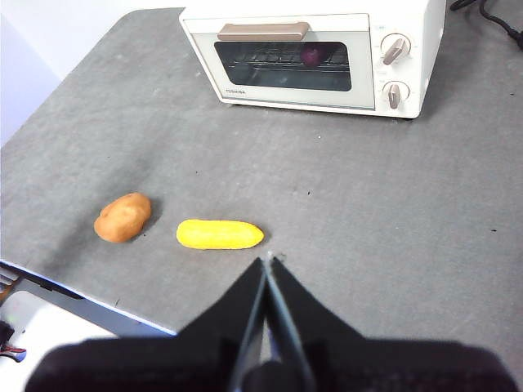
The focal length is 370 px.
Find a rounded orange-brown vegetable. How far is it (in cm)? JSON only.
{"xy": [120, 220], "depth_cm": 57.8}
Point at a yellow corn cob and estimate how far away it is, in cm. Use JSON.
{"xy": [194, 233], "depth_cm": 53.6}
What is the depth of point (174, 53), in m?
0.901
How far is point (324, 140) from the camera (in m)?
0.620
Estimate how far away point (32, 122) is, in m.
0.897
